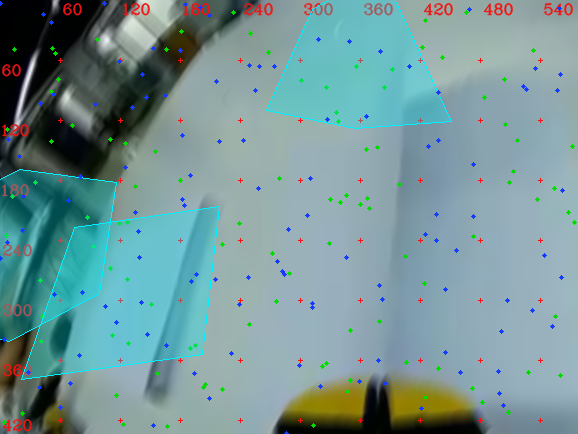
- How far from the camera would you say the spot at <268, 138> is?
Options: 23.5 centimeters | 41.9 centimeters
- 41.9 centimeters
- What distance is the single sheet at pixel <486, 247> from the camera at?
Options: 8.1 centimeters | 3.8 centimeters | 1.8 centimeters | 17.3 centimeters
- 17.3 centimeters
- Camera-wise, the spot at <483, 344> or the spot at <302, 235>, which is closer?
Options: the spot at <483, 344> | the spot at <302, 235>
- the spot at <483, 344>
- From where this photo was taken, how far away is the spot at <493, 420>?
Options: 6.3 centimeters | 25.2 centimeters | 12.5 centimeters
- 12.5 centimeters
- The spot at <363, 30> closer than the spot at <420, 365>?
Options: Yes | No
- No
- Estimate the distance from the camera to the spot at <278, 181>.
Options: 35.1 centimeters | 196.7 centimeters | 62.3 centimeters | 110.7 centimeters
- 35.1 centimeters
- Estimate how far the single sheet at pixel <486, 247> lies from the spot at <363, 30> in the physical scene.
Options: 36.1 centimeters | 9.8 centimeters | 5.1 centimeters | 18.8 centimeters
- 36.1 centimeters
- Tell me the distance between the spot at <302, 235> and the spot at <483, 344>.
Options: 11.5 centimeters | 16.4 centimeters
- 16.4 centimeters
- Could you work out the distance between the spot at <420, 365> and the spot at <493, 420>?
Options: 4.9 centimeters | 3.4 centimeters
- 4.9 centimeters
